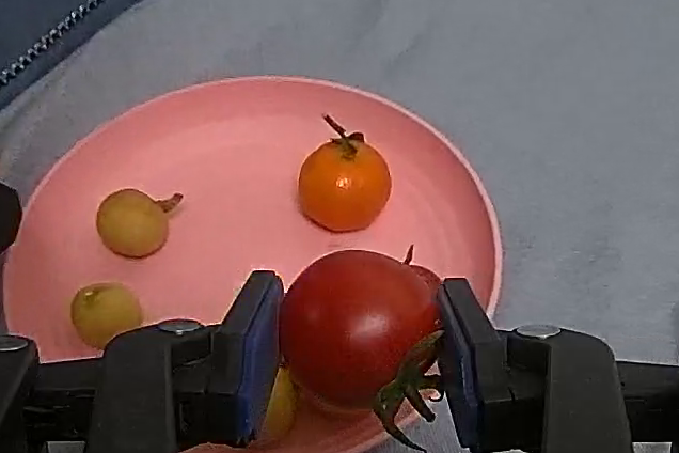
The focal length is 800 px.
Does the red tomato at (354,314) have a width larger than 4.1 centimeters? Reply YES or NO. -> NO.
distance from the plate at (230,145) to the red tomato at (354,314)? -> About 24.9 centimeters apart.
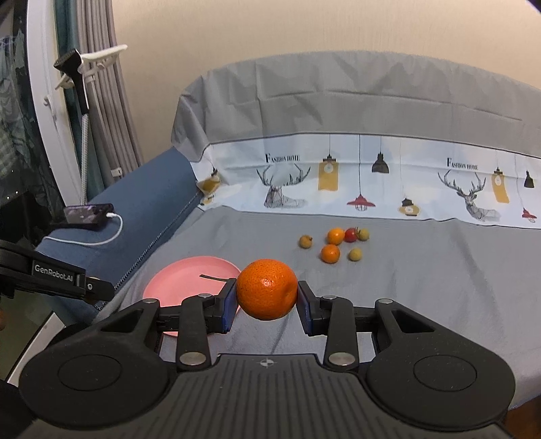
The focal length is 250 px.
Does the mandarin at (267,284) have a width larger than 2 centimeters? Reply YES or NO. -> YES.
distance from the grey cloth at (470,278) to the mandarin at (267,284)? -> About 48.4 centimeters apart.
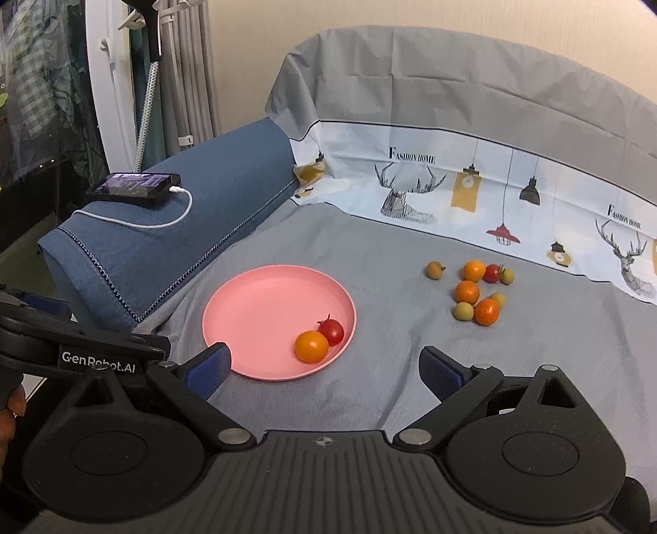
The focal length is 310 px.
Does the pink plate have a width larger than 40 centimeters? Reply YES or NO. -> NO.
distance from the grey cloth at (575,323) to the pink plate at (258,312)? -> About 50.4 centimeters apart.
